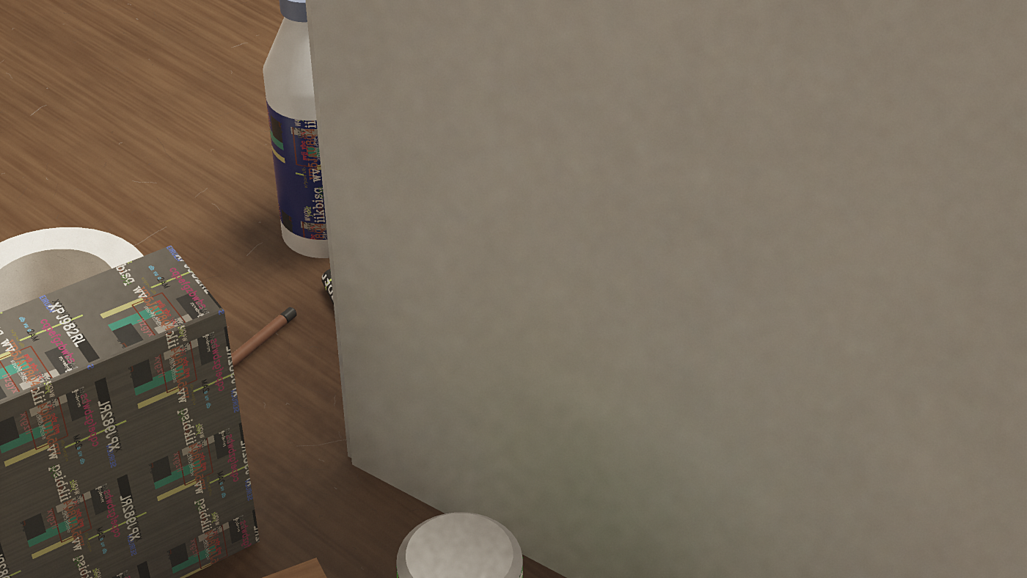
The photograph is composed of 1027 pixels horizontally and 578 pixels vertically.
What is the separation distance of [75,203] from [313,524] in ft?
1.07

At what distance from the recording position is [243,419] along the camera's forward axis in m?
0.94

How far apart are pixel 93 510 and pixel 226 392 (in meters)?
0.08

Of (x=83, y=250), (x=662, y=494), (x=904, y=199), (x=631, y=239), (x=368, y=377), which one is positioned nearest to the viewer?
(x=904, y=199)

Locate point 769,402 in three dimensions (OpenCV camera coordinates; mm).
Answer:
(107, 47, 694)

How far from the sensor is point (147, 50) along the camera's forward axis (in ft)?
4.00

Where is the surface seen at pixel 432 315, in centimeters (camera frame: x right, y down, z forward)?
(-3.9, 1.2, 79.4)

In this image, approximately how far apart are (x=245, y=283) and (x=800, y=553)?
42.8cm

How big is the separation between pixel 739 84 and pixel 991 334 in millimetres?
130

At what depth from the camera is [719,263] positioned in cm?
66.5

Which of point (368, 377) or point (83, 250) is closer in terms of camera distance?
point (368, 377)

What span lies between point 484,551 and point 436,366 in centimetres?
14.2

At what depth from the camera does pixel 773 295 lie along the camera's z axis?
0.66m

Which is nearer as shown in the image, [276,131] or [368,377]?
[368,377]

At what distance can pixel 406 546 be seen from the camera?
0.70m

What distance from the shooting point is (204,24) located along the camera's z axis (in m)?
1.25

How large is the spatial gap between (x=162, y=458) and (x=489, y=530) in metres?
0.18

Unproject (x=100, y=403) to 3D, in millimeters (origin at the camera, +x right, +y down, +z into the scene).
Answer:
(-186, 52, 751)

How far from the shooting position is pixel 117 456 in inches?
30.54

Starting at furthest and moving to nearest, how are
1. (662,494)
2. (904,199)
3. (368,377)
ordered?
1. (368,377)
2. (662,494)
3. (904,199)

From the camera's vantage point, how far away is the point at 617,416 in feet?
2.48

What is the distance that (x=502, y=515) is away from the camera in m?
0.86
